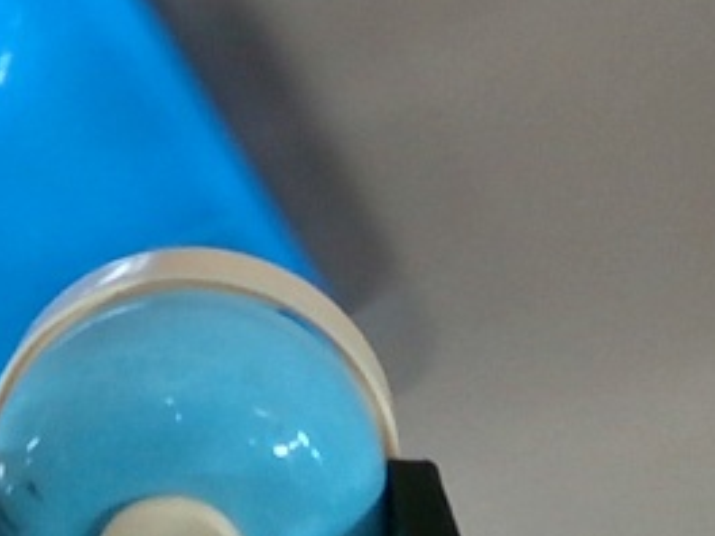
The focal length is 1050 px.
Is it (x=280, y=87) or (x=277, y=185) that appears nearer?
(x=280, y=87)

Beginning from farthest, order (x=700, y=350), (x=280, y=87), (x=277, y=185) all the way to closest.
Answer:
1. (x=700, y=350)
2. (x=277, y=185)
3. (x=280, y=87)

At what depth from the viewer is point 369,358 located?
16.4cm

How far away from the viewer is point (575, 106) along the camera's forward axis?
33.9cm

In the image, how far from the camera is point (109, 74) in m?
0.35

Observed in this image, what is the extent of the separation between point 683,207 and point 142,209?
188 mm

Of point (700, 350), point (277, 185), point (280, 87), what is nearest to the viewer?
point (280, 87)

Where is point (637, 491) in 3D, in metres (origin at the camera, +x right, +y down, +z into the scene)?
(0.109, 0.087, 0.442)

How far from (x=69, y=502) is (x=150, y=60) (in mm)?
199

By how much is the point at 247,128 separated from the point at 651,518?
0.23 m

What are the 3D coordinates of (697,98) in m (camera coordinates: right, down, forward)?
(0.105, -0.053, 0.333)

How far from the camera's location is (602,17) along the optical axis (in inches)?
12.58

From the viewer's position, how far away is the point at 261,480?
13.5cm

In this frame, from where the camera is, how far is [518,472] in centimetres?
44.4

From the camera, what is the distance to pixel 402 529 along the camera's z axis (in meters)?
0.14

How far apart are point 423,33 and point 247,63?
59 mm

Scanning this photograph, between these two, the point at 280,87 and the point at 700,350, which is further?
the point at 700,350

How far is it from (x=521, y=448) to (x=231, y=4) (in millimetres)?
214

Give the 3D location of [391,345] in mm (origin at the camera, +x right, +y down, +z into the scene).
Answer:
(12, 28, 409)

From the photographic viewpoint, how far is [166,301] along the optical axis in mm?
144

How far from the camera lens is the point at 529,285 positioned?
1.262ft

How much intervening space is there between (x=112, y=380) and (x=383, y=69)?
221 mm
